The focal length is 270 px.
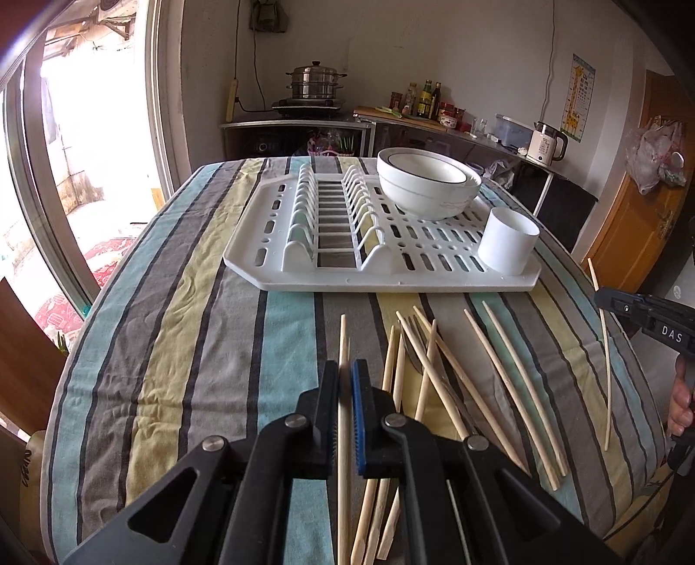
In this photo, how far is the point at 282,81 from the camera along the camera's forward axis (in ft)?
3.896

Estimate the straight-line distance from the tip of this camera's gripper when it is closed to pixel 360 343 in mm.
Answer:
87

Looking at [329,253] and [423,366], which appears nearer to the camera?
[423,366]

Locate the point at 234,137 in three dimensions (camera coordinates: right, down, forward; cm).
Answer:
(-57.6, -85.0, 114.2)

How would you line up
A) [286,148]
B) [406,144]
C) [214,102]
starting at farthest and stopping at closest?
[406,144], [286,148], [214,102]

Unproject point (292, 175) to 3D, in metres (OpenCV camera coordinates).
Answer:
(-0.090, -0.220, 0.435)

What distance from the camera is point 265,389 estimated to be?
0.592 ft

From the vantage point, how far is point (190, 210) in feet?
1.175

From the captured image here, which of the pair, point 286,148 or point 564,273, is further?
point 286,148

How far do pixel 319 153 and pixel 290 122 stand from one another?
0.215 meters

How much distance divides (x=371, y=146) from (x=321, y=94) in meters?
0.387

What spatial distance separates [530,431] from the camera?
16.0 cm

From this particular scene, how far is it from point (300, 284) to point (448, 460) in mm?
194

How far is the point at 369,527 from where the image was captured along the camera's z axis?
0.118 meters

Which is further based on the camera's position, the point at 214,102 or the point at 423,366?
the point at 214,102

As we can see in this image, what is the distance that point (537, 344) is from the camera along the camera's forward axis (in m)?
0.225

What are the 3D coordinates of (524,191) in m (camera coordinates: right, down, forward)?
(1.181, -0.703, 1.344)

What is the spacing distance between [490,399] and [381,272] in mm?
158

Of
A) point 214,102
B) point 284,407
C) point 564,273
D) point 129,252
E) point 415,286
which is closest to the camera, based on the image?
point 284,407

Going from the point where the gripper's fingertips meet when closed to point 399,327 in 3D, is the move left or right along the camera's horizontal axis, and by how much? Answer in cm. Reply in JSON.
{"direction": "right", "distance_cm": 4.9}

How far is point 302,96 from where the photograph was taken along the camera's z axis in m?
1.043

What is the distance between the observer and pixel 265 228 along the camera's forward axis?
31.2 cm

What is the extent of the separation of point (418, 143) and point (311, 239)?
4.710 ft

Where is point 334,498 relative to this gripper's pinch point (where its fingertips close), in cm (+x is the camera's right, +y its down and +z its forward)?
(-0.5, 8.8, 0.1)

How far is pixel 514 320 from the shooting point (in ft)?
0.807

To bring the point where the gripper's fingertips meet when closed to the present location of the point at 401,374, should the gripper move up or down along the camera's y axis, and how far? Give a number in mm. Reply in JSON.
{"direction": "down", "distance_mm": 23}

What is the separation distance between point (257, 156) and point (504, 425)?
1507 mm
